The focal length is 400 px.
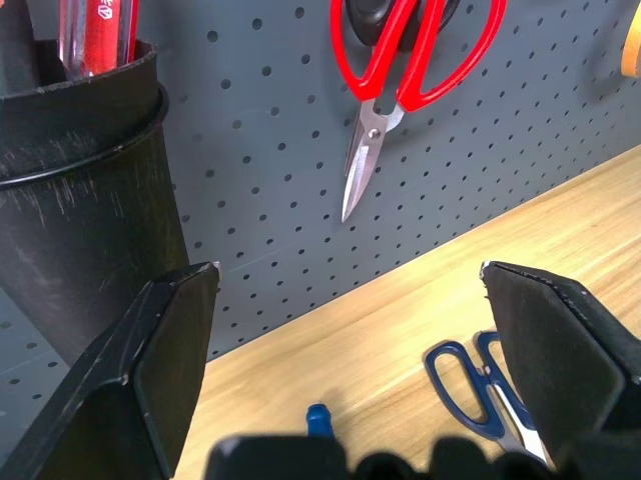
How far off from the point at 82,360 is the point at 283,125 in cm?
21.4

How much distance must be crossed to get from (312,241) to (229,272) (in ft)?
0.243

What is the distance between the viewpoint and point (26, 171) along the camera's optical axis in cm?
10.6

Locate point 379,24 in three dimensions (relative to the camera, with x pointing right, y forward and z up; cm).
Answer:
(3.0, 19.9, 11.1)

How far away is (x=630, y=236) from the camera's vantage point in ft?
1.271

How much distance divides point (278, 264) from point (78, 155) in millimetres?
234

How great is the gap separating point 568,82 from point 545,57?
5.7 centimetres

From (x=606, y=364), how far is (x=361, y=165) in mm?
221

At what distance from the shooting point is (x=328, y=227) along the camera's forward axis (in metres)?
0.339

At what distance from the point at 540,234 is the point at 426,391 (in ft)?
0.715

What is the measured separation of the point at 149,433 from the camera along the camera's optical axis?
0.065 m

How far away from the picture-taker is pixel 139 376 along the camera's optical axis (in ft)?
0.202

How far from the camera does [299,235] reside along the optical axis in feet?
1.079

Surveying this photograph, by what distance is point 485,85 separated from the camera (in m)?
0.324

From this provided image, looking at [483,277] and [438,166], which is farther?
[438,166]

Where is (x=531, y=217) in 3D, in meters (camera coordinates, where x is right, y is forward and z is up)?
(0.232, 0.431, 0.027)

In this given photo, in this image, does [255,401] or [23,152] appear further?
[255,401]

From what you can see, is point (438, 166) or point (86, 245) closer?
point (86, 245)

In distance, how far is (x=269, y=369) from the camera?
34.1 cm

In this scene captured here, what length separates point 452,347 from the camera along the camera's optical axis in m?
0.326

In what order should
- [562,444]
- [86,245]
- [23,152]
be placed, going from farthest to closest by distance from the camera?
[86,245]
[23,152]
[562,444]

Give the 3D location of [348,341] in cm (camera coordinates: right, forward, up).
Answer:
(2.5, 35.1, -8.9)

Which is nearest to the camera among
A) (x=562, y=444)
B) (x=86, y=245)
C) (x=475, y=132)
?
(x=562, y=444)
